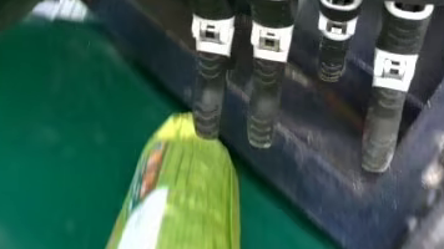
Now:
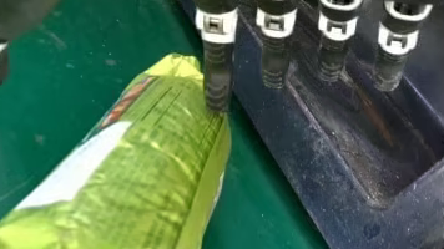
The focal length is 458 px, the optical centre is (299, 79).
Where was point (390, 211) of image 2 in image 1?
[376, 191]
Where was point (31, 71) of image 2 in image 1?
[42, 174]
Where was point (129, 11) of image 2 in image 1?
[99, 89]
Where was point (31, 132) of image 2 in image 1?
[64, 226]
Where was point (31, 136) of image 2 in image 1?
[65, 229]
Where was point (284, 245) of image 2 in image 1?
out of view
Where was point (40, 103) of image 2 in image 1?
[60, 199]
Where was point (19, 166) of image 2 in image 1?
out of view
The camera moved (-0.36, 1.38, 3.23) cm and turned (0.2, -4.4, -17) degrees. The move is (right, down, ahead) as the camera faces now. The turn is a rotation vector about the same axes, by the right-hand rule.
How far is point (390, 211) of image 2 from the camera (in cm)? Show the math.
Match in image 1: (376, 191)
Lens distortion: too large to triangulate
Depth ≈ 22.7 cm
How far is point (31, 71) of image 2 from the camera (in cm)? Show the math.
Match in image 1: (42, 174)
Lens distortion: too large to triangulate
Depth ≈ 16.9 cm
